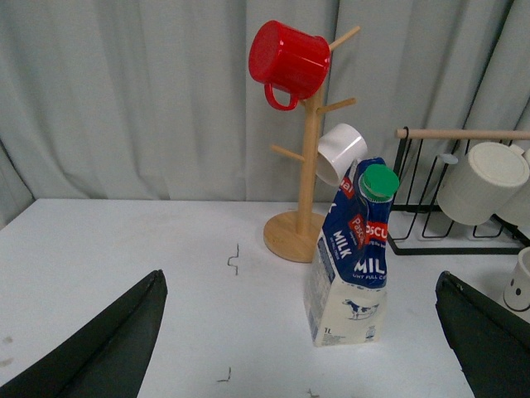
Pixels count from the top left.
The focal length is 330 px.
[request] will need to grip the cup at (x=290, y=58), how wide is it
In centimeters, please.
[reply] 8.9 centimeters
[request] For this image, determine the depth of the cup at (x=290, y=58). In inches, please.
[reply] 13.7 inches
